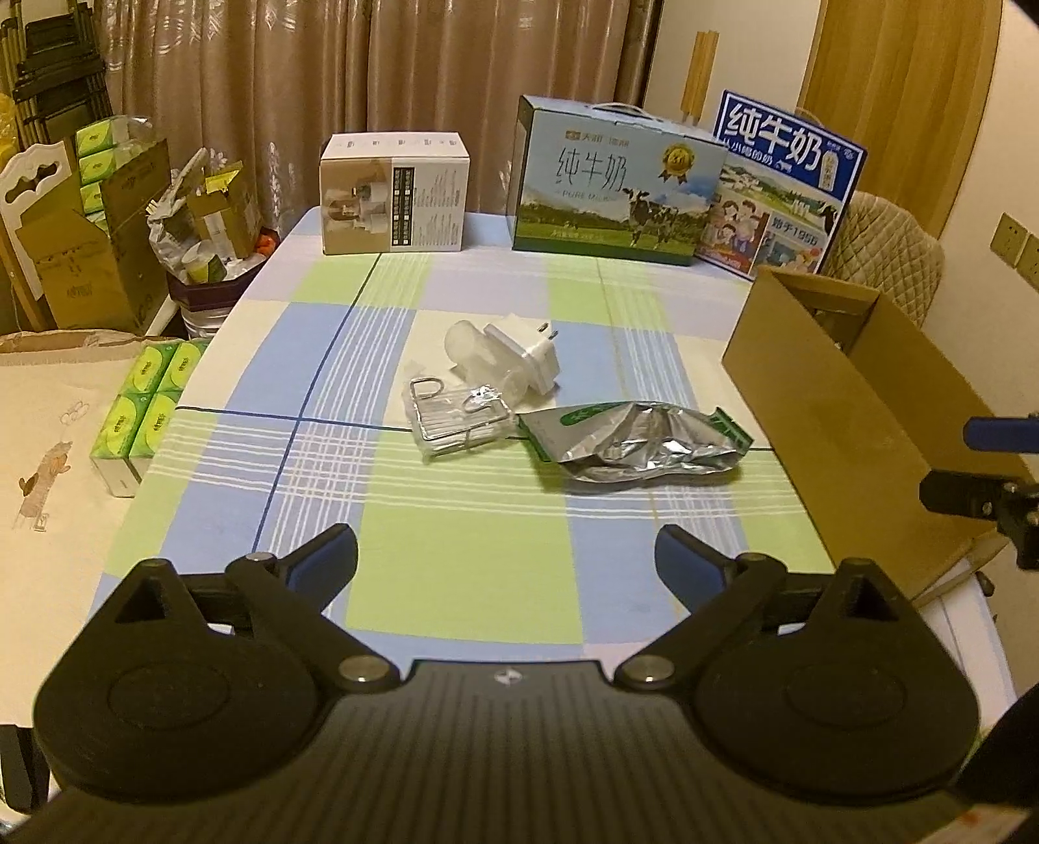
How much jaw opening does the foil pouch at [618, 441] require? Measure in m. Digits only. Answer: 0.060
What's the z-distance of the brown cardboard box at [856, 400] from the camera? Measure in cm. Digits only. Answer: 30.4
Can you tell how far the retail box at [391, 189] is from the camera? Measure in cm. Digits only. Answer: 52.5
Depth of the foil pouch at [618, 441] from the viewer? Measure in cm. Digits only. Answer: 36.0
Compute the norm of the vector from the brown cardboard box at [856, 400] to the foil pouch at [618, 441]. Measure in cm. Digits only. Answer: 19.6
